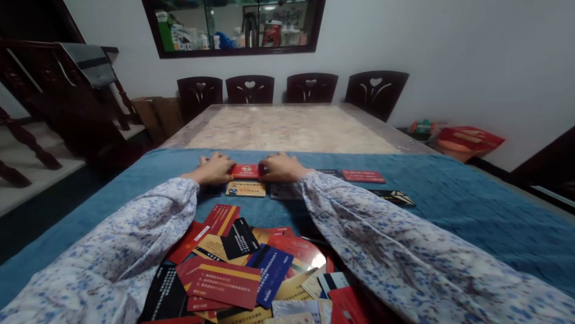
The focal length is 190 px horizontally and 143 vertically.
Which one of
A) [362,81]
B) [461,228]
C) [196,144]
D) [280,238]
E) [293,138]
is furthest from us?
[362,81]

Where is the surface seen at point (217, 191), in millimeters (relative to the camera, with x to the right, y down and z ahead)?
(-156, 88, 403)

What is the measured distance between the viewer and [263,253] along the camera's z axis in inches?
11.03

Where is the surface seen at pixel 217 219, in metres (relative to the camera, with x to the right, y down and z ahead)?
(-0.129, 0.142, 0.333)

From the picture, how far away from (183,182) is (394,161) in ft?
1.920

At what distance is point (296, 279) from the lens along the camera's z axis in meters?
0.257

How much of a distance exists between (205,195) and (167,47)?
189.0 centimetres

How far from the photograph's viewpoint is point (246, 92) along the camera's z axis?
163.5cm

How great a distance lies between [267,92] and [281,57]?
14.75 inches

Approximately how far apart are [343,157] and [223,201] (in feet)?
1.346

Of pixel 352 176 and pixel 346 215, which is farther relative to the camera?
pixel 352 176

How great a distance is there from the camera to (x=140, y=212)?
0.200 m

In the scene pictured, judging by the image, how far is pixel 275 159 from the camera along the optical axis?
0.402 metres

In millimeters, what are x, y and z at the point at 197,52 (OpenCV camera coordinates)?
(-757, -1236, 1508)

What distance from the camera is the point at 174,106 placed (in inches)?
65.89

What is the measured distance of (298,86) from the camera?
173.5 centimetres

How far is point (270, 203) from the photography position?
0.393 m

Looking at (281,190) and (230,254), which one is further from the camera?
(281,190)

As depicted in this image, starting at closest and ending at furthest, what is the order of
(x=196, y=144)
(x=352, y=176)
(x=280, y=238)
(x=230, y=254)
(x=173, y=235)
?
(x=173, y=235) < (x=230, y=254) < (x=280, y=238) < (x=352, y=176) < (x=196, y=144)

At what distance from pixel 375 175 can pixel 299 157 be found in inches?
7.92

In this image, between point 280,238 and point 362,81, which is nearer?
point 280,238

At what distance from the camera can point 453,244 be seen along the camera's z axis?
21.9 cm

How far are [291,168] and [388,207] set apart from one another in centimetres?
16.8
